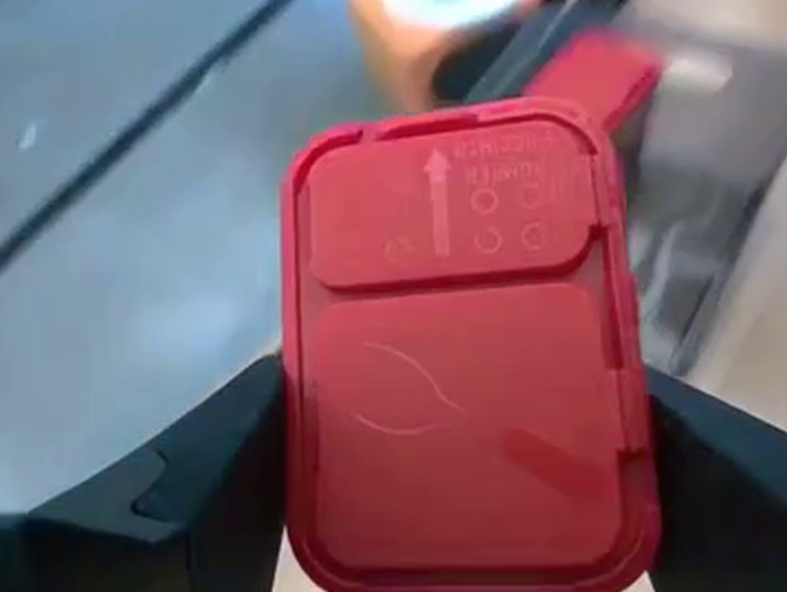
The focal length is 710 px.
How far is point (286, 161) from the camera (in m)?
1.676
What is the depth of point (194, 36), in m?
2.035
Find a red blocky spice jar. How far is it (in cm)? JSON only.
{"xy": [462, 362], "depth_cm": 9.0}
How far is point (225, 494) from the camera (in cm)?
7.0
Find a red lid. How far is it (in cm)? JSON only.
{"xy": [462, 216], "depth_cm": 9.4}
